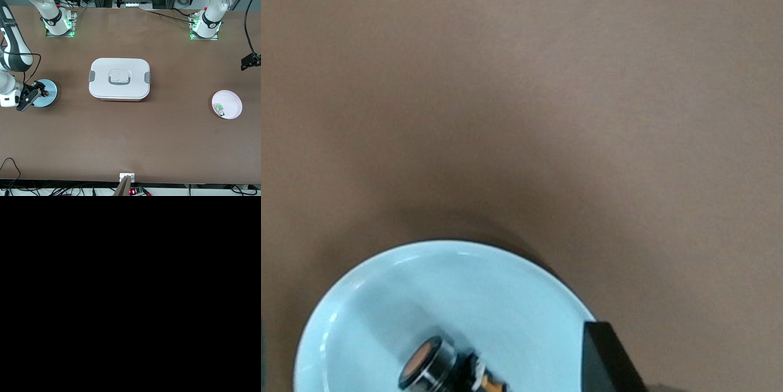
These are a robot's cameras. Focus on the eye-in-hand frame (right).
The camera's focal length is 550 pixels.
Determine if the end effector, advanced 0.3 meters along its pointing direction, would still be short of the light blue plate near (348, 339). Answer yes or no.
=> No
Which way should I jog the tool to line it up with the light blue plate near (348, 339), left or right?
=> Left
